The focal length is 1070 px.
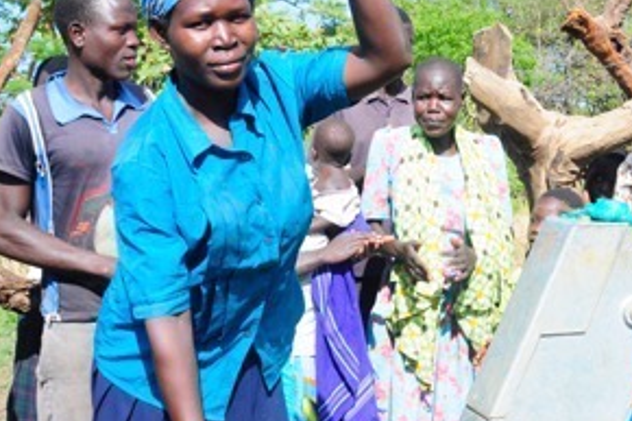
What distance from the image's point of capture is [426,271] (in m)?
3.72

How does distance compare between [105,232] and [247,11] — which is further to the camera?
[105,232]

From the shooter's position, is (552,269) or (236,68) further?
(236,68)

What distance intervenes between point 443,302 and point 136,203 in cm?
218

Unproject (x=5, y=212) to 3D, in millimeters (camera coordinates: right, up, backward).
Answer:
(-815, -6, -2973)

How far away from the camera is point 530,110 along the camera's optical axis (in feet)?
18.5

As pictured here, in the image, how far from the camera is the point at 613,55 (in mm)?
5829

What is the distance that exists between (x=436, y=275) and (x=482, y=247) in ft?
0.68

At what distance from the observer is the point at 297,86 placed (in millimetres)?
2032

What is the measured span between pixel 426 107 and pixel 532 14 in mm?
19291

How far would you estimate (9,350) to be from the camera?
8437 millimetres

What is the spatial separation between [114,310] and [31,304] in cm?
162

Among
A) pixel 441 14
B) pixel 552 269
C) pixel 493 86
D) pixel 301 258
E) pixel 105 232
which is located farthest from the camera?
pixel 441 14

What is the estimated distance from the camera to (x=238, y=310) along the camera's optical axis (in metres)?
1.95

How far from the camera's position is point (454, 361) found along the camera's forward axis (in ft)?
12.6

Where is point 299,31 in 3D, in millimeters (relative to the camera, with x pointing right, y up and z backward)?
(-178, 2063, -12524)

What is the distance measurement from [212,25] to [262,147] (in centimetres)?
23

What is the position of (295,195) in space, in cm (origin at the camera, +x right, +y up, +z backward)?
(-4, 3, -192)

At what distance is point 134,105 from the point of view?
313 cm

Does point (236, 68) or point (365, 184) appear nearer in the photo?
point (236, 68)

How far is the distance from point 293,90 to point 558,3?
20.9 m

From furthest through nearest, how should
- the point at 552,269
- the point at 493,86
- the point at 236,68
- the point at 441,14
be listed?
the point at 441,14
the point at 493,86
the point at 236,68
the point at 552,269

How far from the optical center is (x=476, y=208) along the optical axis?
382 centimetres
